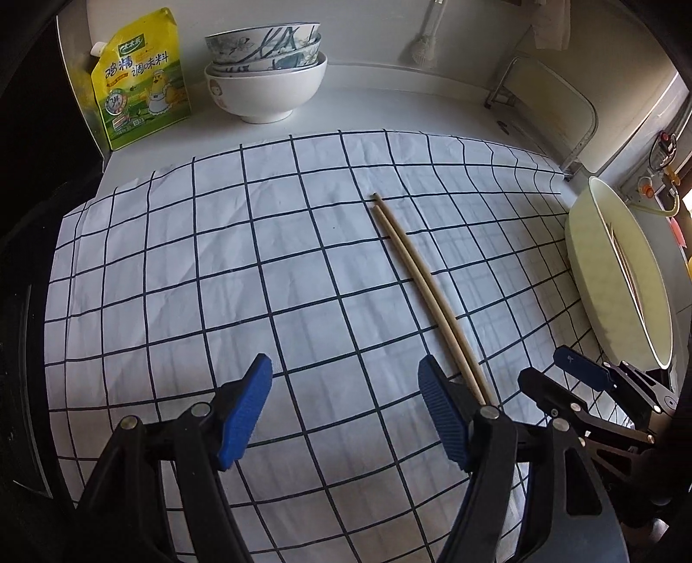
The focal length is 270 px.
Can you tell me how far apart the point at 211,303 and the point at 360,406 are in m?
0.12

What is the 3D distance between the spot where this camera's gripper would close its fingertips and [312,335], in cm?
4.1

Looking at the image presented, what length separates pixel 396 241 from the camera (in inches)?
7.87

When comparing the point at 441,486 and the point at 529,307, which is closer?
the point at 441,486

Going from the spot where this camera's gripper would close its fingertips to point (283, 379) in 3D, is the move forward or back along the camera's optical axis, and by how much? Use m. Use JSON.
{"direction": "forward", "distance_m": 0.021}

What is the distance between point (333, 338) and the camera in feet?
0.55

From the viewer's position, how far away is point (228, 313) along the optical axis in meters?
0.16

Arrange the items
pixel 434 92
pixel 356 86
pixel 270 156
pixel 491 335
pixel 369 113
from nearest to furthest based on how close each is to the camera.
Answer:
pixel 491 335 < pixel 270 156 < pixel 369 113 < pixel 356 86 < pixel 434 92

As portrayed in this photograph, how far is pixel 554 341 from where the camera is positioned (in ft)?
0.64

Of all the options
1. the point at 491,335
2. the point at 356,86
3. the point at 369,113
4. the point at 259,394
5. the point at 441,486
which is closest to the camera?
the point at 259,394

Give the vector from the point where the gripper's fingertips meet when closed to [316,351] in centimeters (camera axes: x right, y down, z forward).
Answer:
(-1.7, 0.3, 3.1)

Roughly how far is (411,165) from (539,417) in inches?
10.54

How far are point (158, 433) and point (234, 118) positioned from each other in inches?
12.92

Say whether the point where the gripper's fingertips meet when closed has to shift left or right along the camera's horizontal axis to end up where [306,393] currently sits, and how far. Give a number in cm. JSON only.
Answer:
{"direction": "left", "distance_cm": 2.3}

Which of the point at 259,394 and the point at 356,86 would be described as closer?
the point at 259,394

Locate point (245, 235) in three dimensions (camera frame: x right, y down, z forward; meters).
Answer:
(-0.075, -0.041, 0.186)

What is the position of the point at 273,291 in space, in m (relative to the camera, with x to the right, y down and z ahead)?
(-0.048, 0.001, 0.173)

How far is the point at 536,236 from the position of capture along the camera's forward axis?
0.24m

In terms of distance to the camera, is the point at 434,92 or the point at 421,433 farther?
the point at 434,92

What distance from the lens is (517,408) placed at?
16.4 centimetres

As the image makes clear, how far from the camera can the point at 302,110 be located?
273 millimetres

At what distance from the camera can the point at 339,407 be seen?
5.90 inches

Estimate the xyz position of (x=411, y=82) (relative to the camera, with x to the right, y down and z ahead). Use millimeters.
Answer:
(111, -345, 330)

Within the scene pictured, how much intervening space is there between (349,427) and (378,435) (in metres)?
0.02

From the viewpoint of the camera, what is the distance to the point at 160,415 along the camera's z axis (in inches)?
4.99

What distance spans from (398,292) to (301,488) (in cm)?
14.8

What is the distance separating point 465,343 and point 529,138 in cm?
43.2
